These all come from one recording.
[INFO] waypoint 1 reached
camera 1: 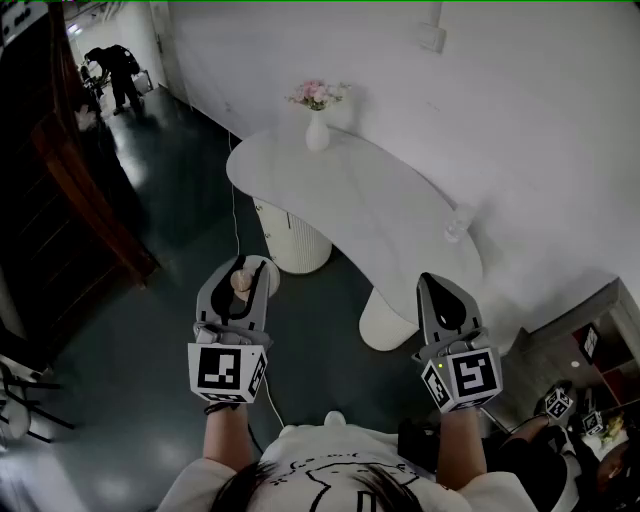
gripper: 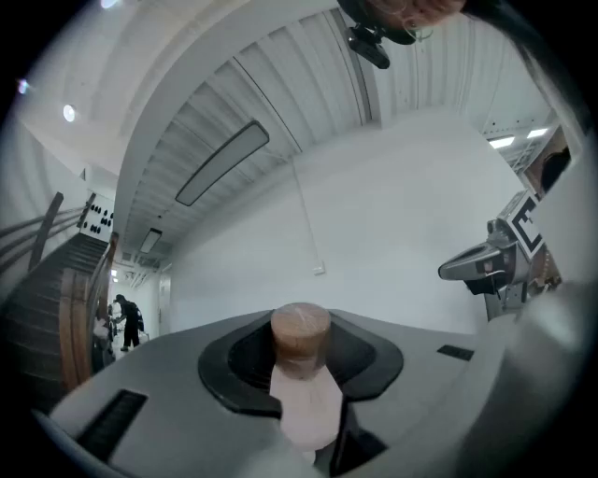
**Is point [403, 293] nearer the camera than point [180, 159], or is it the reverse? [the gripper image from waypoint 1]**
point [403, 293]

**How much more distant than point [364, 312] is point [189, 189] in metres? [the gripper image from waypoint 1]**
0.370 meters

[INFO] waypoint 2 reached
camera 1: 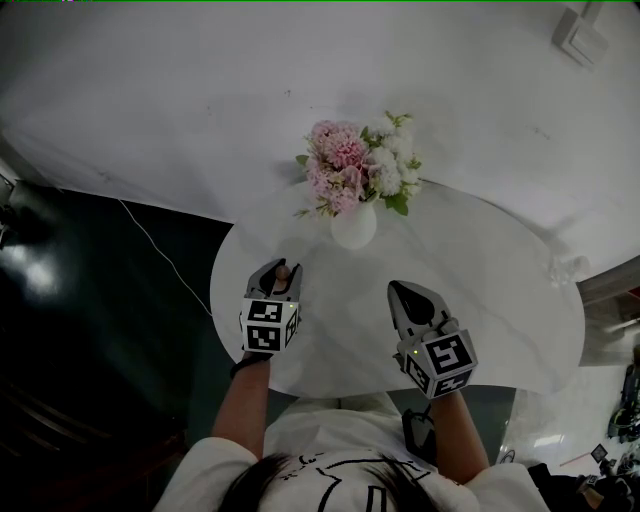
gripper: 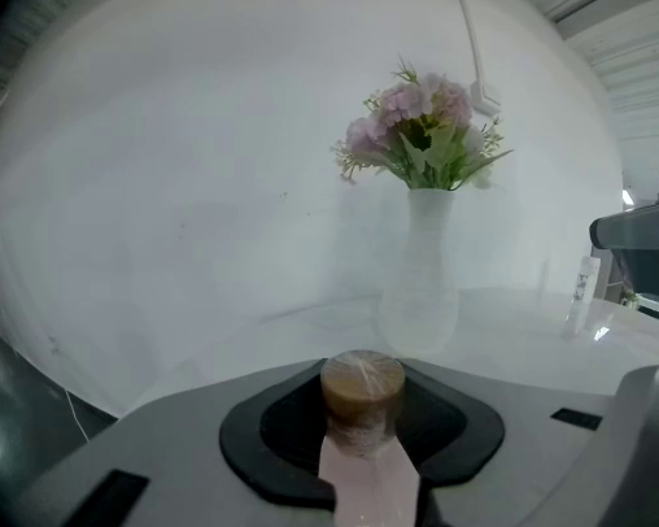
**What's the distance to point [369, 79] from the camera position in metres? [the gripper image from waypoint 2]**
0.367 meters

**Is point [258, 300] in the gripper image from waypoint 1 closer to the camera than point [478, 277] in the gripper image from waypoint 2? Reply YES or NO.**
NO

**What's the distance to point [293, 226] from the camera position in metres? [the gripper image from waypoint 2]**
0.439 meters

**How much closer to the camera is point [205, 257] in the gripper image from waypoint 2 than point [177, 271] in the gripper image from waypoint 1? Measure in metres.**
1.752 meters

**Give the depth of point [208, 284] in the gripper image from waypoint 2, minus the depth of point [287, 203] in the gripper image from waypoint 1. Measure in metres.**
-0.828 meters

